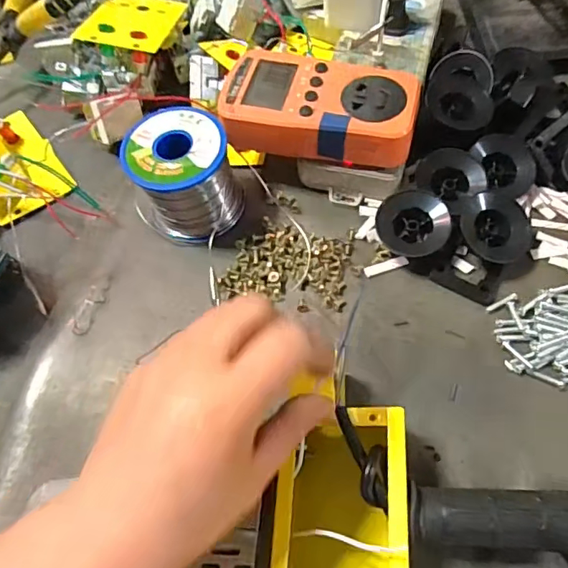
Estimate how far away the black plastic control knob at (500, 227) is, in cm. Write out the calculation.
Edge pixels: (460, 227), (531, 227)
Physical size ≈ 4.8 cm
Size in the image = 531 - 460 = 71 px
Focal length ≈ 500 px
Distance from the camera = focal length × physical size / size in the image = 500 × 4.8 / 71 = 33.8 cm
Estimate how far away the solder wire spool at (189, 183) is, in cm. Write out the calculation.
Edge pixels: (158, 110), (207, 241)
Physical size ≈ 9.5 cm
Size in the image = √((207 - 158)² + (241 - 110)²) = 140 px
Distance from the camera = focal length × physical size / size in the image = 500 × 9.5 / 140 = 33.9 cm
